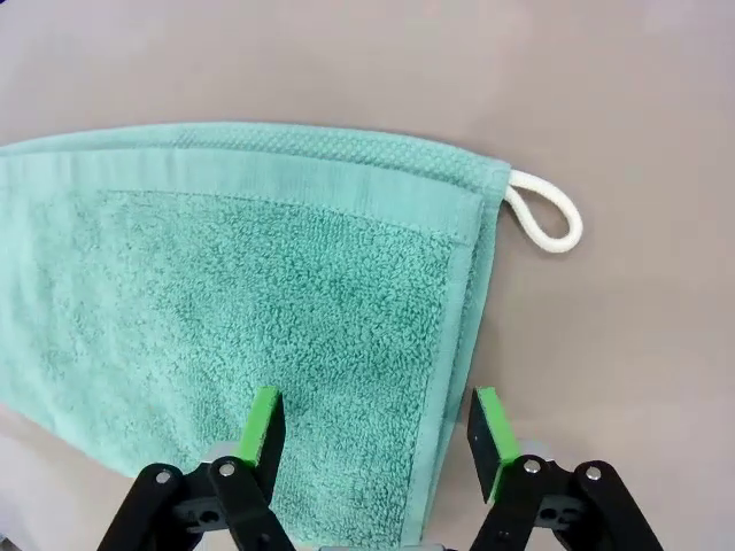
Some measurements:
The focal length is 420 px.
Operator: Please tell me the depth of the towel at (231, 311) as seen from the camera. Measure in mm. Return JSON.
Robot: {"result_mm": 154}
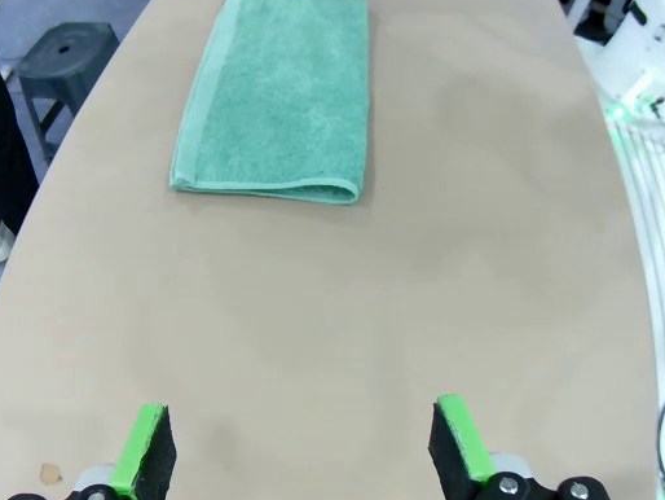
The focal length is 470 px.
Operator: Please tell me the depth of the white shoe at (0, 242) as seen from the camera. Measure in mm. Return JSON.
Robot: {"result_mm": 1211}
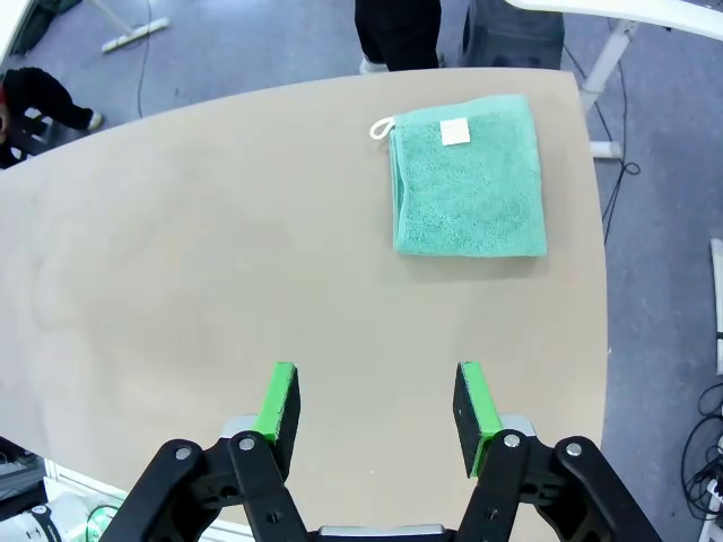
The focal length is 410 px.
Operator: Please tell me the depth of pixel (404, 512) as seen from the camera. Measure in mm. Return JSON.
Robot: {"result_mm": 431}
